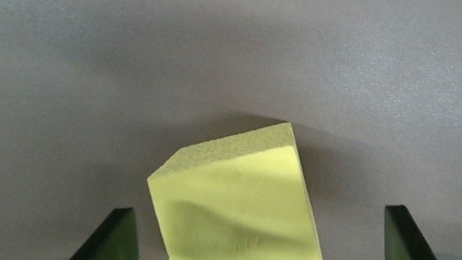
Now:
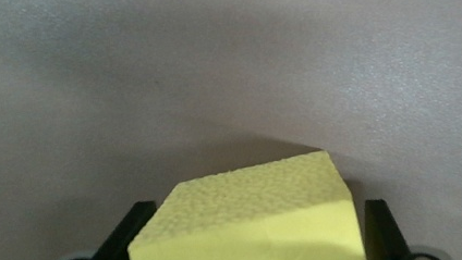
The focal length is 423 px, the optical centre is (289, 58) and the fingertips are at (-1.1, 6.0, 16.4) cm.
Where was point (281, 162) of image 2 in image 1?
[256, 130]
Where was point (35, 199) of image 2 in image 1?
[74, 163]
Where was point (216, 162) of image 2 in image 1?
[208, 133]
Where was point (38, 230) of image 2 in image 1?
[77, 186]
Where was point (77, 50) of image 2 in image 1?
[104, 50]
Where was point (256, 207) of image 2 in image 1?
[232, 154]
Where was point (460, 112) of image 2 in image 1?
[392, 92]
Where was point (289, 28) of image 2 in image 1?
[261, 31]
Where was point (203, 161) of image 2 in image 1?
[199, 132]
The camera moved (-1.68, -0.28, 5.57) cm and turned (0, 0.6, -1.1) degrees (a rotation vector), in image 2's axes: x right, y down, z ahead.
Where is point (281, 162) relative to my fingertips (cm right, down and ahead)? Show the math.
Same point in image 1: (256, 130)
Lens distortion: small
With the camera's turn undone = (256, 130) rotated by (0, -0.6, 1.1) degrees = (250, 129)
Shift in y = 129 - 162 = -33 px
Pixels from centre = 129 - 58 = 71 px
Depth = (focal length * move down - pixels from centre * move ahead) / shift = (423 * (-0.28) - 71 * 5.57) / (-33) = (-118.44 - 395.47) / (-33) = -513.91 / (-33) = 15.6 cm
Right of the camera = (x - centre x) * depth / focal length = (281 - 289) * 15.6 / 423 = -0.3 cm
Down from the camera = (y - centre y) * depth / focal length = (162 - 58) * 15.6 / 423 = 3.8 cm
Offset = (right, down, depth) - fingertips = (-0.3, 3.8, 15.6) - (-1.1, 6.0, 16.4) = (0.8, -2.2, -0.8) cm
If I closed now, would that point be between the fingertips? no
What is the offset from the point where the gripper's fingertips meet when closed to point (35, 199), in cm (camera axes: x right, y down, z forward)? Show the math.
Same point in image 1: (74, 163)
Lens distortion: small
With the camera's turn undone = (74, 163) rotated by (0, -0.6, 1.1) degrees = (66, 159)
Shift in y = 159 - 199 = -40 px
Pixels from centre = 159 - 58 = 101 px
Depth = (focal length * move down - pixels from centre * move ahead) / shift = (423 * (-0.28) - 101 * 5.57) / (-40) = (-118.44 - 562.57) / (-40) = -681.01 / (-40) = 17.0 cm
Right of the camera: about -10.3 cm
Down from the camera: about 5.8 cm
Offset = (right, down, depth) - fingertips = (-10.3, 5.8, 17.0) - (-1.1, 6.0, 16.4) = (-9.2, -0.2, 0.6) cm
If I closed now, would that point be between the fingertips? no
